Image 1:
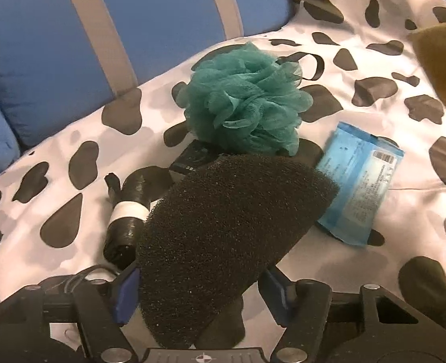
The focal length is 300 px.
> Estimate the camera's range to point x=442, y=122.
29.6 centimeters
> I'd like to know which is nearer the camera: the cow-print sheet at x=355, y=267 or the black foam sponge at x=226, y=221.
the black foam sponge
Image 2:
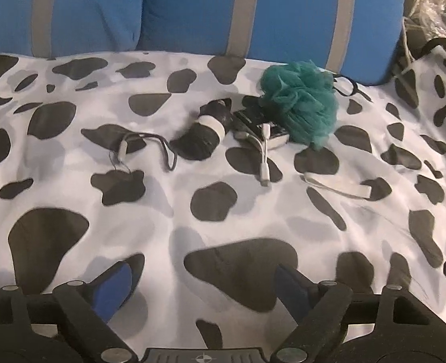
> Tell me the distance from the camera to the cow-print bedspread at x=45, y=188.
27.3 centimeters
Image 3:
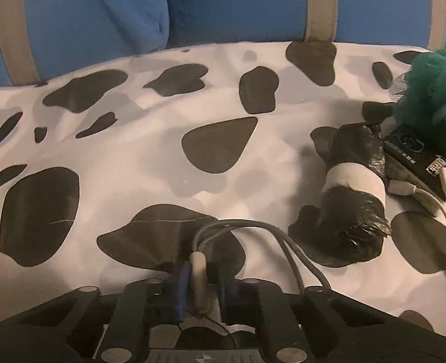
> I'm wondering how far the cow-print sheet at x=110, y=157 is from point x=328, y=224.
15.0 centimeters
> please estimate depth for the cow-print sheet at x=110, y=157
19.8 centimeters
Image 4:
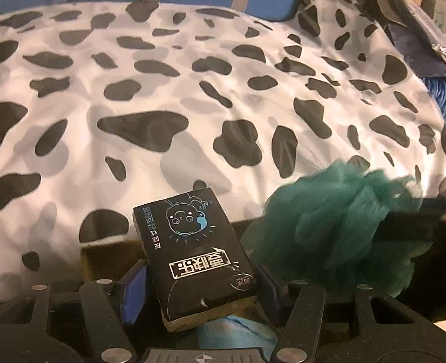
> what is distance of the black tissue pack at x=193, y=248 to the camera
14.5 centimeters
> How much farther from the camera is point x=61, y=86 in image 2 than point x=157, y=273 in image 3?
28.3 centimeters
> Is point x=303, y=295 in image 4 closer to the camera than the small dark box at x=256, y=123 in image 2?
yes
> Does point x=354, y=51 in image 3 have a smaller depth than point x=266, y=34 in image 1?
yes
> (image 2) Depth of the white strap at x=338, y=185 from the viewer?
37.7 centimeters
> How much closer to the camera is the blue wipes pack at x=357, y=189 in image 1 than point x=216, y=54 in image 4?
27.1 centimeters
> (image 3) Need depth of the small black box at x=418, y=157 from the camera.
19.5 centimeters
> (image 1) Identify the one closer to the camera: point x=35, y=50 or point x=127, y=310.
point x=127, y=310
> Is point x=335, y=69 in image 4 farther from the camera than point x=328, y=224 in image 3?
yes
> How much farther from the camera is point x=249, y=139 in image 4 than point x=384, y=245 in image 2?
6.2 centimeters
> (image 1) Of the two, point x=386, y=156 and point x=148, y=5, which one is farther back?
point x=148, y=5
